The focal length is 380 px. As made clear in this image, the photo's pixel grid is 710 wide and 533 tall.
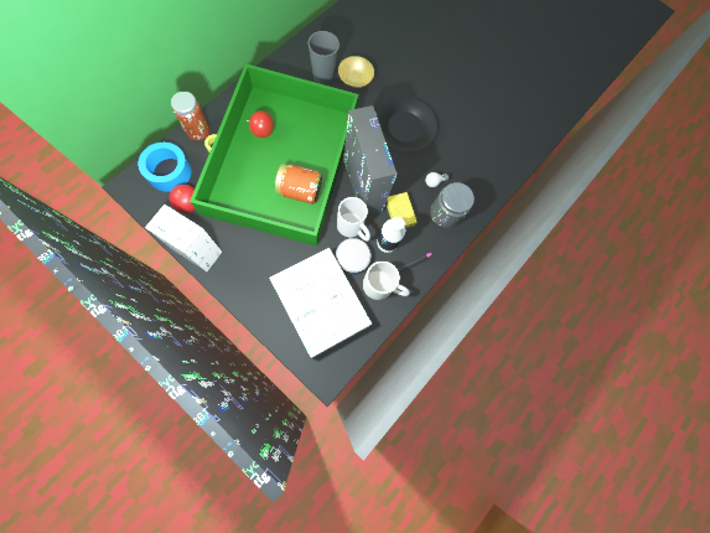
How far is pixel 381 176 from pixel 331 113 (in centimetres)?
36.9

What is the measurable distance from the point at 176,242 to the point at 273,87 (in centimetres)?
52.8

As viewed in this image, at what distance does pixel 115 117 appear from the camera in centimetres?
104.3

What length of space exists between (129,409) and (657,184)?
97.97 inches

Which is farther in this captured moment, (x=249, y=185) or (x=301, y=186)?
(x=249, y=185)

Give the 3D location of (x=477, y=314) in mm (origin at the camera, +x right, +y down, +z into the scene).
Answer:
(235, 92, 729)

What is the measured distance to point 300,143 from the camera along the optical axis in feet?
3.313

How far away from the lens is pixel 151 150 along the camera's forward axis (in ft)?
3.013

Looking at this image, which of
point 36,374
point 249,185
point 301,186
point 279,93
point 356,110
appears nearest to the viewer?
point 356,110

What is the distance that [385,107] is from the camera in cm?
104.9

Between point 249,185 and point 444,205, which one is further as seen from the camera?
point 249,185

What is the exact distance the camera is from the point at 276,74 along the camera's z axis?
974 millimetres

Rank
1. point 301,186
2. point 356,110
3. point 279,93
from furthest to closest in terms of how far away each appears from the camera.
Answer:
point 279,93 → point 301,186 → point 356,110

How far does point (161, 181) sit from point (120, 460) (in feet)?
3.471

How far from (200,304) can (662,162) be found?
2.232 meters

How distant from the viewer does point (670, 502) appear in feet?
4.768

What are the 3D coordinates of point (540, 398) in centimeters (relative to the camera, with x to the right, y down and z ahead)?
(74.2, 52.7, 151.4)

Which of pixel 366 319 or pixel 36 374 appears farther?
pixel 36 374

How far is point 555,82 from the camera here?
1.140 meters

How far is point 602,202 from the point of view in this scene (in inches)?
69.96

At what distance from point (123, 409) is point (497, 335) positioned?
1.472 meters

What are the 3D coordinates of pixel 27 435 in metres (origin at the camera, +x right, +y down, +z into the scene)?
(-1.164, 0.602, 1.320)

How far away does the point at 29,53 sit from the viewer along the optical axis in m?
0.783
